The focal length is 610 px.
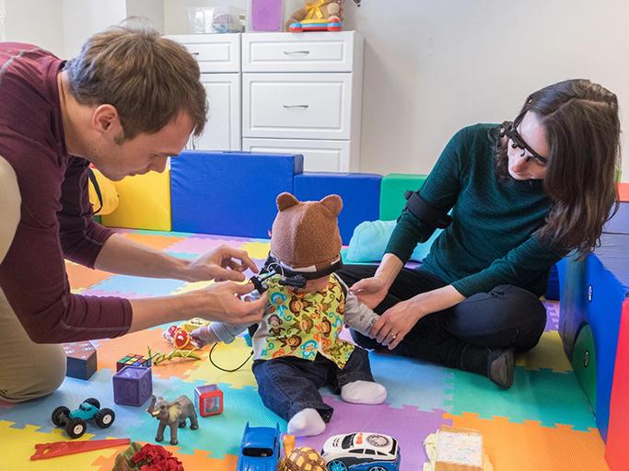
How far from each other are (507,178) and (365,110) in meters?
2.13

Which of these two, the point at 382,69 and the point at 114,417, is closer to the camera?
the point at 114,417

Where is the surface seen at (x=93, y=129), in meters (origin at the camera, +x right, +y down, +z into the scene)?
(-0.30, -0.14, 0.83)

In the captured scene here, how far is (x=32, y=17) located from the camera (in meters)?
3.28

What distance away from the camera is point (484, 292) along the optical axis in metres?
1.33

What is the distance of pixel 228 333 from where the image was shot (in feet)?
4.08

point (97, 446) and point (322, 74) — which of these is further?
point (322, 74)

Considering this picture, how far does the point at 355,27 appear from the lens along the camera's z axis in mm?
3317

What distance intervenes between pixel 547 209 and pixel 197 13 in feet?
8.59

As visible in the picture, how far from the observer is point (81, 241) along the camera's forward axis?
1183 millimetres

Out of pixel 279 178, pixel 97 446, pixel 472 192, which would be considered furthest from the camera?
pixel 279 178

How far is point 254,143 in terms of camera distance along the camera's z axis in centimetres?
329

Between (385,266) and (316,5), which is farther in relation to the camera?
(316,5)

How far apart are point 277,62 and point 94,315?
2.45 m

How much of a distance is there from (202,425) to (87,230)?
436 millimetres

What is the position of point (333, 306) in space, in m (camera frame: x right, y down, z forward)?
(0.04, 0.15, 1.24)

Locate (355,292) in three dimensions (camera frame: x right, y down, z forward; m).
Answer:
(0.09, 0.13, 1.34)

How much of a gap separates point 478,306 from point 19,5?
3.00 m

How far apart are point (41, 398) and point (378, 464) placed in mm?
688

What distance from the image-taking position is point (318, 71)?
10.1 ft

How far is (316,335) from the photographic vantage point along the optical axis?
1221mm

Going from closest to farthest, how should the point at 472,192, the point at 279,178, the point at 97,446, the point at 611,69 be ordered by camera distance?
the point at 97,446, the point at 472,192, the point at 279,178, the point at 611,69

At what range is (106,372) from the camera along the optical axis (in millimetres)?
1326
